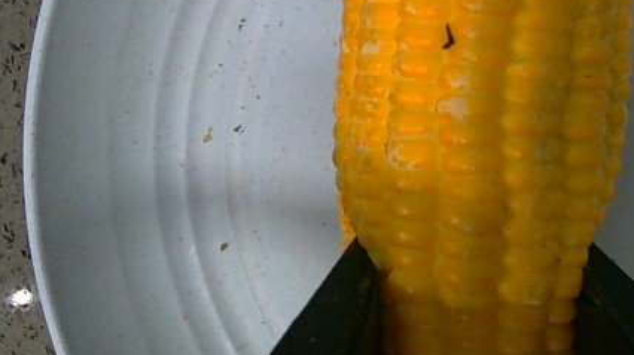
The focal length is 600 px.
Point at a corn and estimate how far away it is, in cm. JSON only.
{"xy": [487, 43], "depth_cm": 7.7}
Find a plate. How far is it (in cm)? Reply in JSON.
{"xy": [183, 217], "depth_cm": 13.4}
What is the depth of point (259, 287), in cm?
13.8
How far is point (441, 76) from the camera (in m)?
0.078
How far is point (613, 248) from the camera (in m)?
0.124
